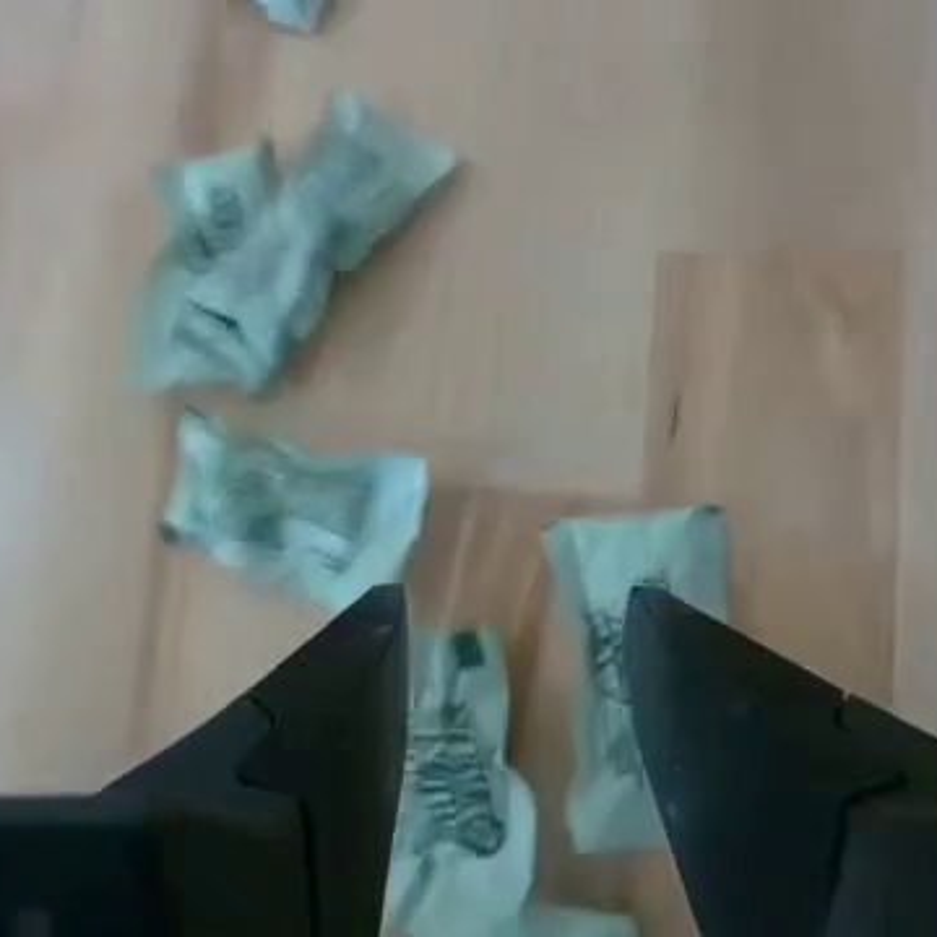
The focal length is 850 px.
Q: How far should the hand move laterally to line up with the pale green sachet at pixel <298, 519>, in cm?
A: 3.9cm to the left
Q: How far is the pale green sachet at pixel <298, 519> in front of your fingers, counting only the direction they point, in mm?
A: 58mm
